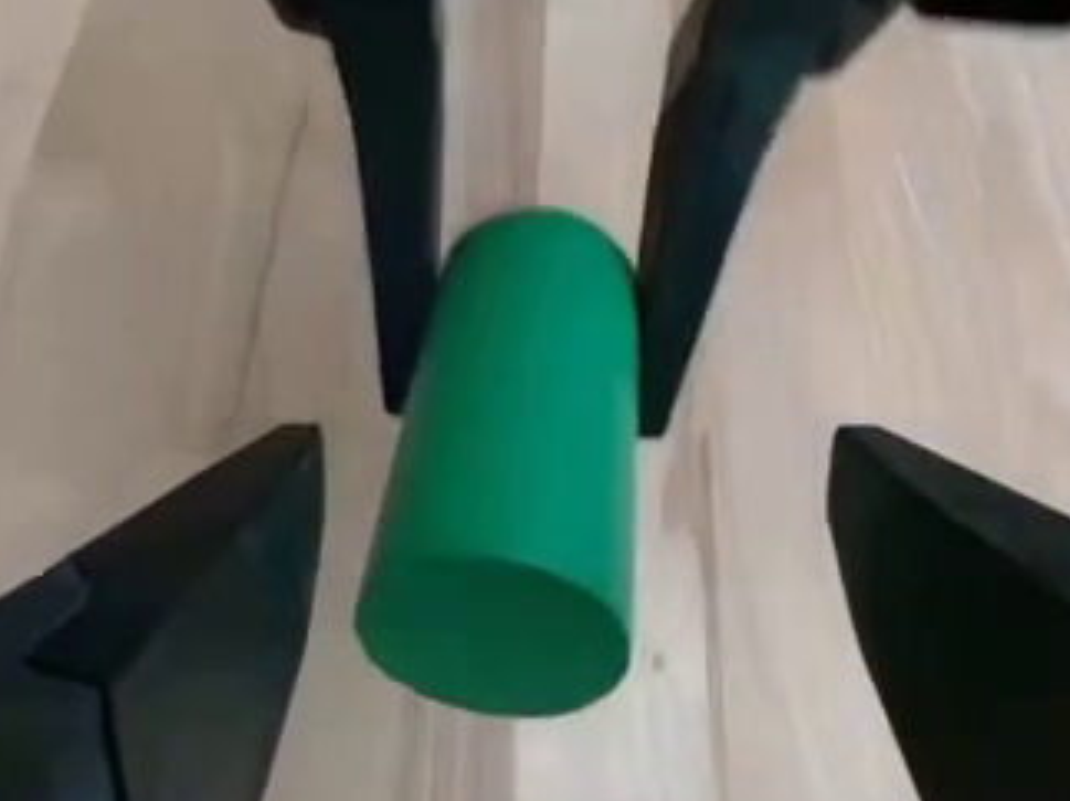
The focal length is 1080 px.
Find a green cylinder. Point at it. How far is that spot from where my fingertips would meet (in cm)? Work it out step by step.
Where the fingertips would meet: at (581, 462), depth ≈ 10.9 cm
Green cylinder: at (491, 607), depth ≈ 10.9 cm
Ahead = object depth - fingertip depth = 10.9 - 10.9 = 0.0 cm
Right of the fingertips ≈ -0.9 cm
Down from the fingertips ≈ 1.5 cm
Straight-line distance = sqrt(ahead^2 + right^2 + down^2) = sqrt(0.0^2 + (-0.9)^2 + 1.5^2) = 1.7 cm
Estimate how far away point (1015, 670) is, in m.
0.074
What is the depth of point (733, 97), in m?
0.148
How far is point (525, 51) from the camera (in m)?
0.342
